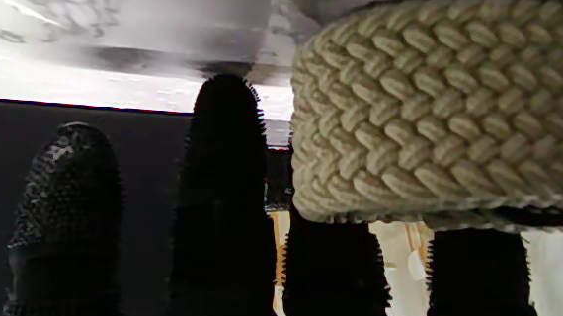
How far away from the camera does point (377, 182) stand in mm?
78

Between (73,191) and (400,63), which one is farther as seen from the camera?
(73,191)

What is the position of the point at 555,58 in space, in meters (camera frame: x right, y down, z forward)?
(0.038, -0.014, 0.071)

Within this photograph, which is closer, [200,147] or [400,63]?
[400,63]

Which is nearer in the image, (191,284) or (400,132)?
(400,132)

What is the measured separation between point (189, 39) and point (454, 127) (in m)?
0.061

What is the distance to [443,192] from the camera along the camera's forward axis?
0.073 m

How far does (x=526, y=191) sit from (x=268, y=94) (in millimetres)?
98

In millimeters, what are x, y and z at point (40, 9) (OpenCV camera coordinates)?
(-42, -26, 95)

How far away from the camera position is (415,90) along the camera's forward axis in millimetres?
75

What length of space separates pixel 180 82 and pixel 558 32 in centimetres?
10.0

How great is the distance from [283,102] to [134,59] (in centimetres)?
5.8

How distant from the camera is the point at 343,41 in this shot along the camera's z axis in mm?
82

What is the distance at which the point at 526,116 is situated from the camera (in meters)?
0.071

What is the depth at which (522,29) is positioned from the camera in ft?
0.236

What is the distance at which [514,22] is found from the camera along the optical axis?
0.072 metres

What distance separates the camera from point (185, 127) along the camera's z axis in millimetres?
191

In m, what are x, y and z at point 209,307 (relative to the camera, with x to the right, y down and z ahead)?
(-0.012, 0.025, 0.097)

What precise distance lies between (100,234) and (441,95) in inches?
2.76

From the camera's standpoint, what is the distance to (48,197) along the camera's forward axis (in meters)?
0.108
